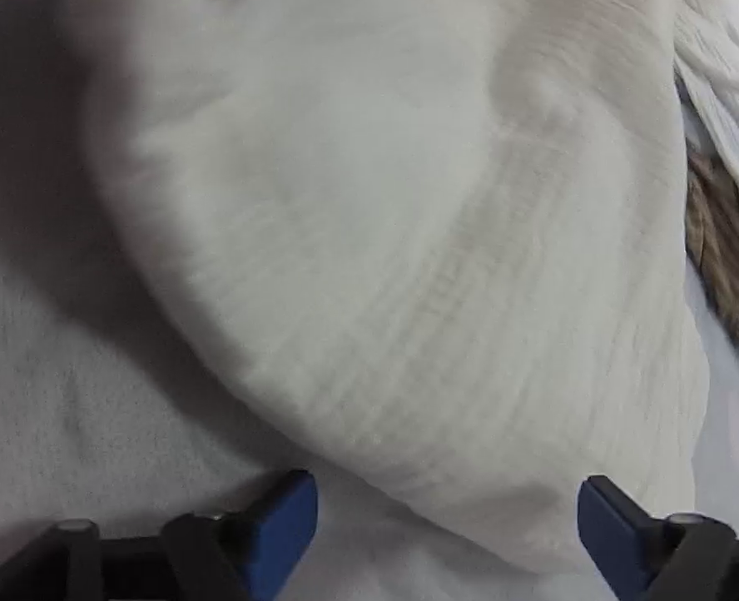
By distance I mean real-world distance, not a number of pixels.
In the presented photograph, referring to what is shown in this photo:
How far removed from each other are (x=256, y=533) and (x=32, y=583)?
0.128 ft

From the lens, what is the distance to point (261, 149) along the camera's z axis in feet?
0.432

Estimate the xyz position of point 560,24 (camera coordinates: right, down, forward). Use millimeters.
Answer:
(75, -114, 230)

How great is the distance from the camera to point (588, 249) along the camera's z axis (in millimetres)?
191

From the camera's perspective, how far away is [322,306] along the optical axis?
141 millimetres

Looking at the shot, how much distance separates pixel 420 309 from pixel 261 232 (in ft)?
0.153

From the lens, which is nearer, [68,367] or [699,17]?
[68,367]

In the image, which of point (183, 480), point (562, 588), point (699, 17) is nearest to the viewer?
point (183, 480)

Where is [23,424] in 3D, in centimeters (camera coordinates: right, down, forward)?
(-7.4, 2.5, 11.6)

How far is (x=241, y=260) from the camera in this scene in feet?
0.421

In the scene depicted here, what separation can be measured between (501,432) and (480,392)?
0.039ft

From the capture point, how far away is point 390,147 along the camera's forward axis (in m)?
0.161

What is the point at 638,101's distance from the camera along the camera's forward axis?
22.5 centimetres

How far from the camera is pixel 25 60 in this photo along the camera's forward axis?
0.133 m

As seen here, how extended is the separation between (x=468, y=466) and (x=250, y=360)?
0.062 metres

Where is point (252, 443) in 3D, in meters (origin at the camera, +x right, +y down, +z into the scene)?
(-0.030, 0.036, 0.154)

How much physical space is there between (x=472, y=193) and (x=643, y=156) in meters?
0.088

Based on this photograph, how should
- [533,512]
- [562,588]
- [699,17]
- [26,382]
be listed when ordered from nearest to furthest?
[26,382], [533,512], [562,588], [699,17]

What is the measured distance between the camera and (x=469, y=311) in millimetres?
163

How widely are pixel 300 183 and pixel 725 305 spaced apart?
0.433m

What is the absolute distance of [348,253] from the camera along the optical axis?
0.485 ft

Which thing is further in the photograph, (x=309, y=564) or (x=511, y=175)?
(x=511, y=175)
